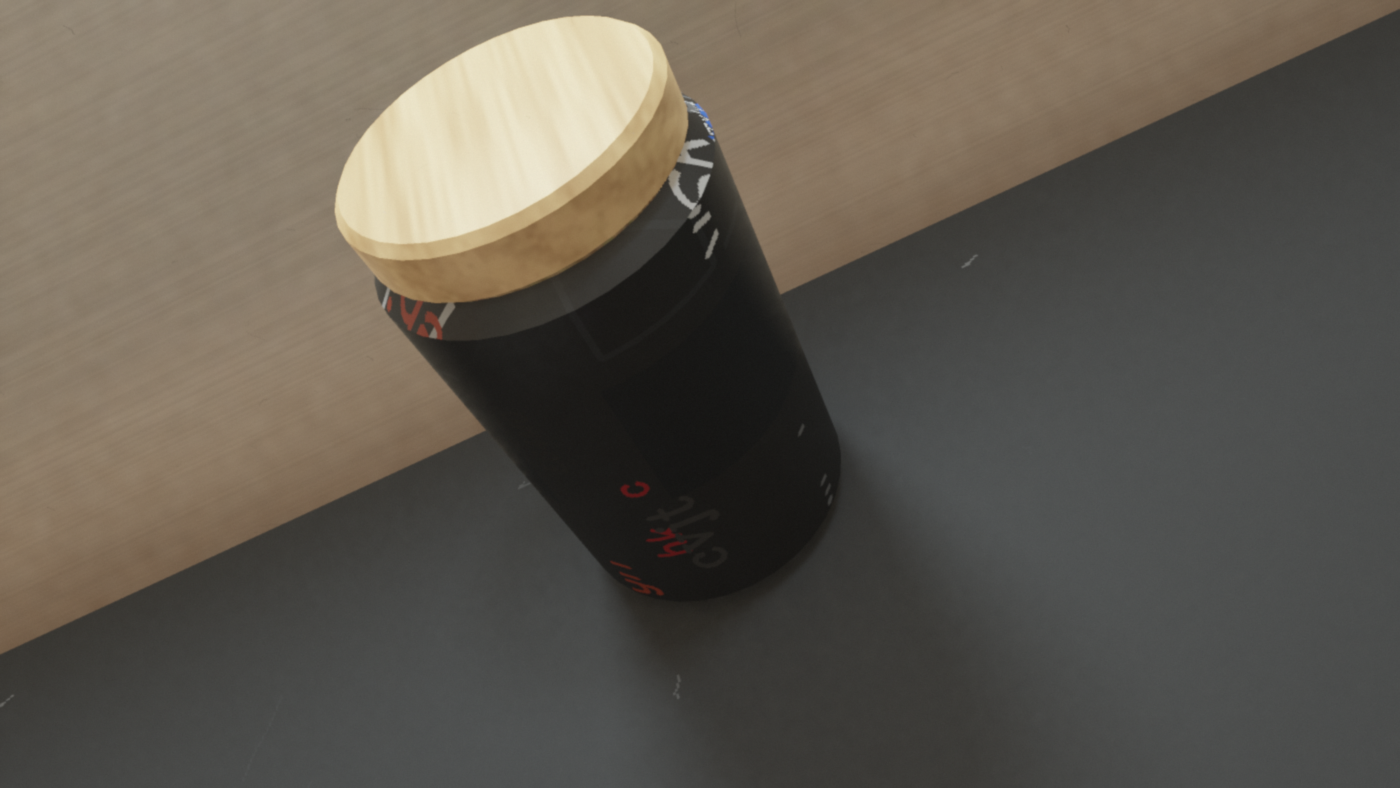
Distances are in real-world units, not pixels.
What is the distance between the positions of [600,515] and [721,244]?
7.2 cm

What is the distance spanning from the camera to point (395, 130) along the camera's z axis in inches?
7.76

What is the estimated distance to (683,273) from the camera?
0.182 meters

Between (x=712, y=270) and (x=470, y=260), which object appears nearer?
(x=470, y=260)

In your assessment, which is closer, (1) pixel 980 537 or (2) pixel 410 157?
(2) pixel 410 157

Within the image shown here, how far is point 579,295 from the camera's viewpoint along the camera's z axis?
0.567ft

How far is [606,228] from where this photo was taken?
16.9 cm

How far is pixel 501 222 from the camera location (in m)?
0.162

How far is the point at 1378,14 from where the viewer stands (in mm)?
426

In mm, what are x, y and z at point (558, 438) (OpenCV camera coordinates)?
(-29, 9, 199)

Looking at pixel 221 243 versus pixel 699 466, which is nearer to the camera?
pixel 699 466

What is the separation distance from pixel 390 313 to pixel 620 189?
5.7cm

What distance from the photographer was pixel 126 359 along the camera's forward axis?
386 millimetres

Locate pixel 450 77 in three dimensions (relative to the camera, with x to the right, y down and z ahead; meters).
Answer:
(-0.053, -0.067, 0.204)

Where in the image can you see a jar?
(599,302)

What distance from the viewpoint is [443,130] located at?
0.190 m

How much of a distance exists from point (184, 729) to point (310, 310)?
0.168 m

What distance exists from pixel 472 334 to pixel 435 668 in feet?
0.446
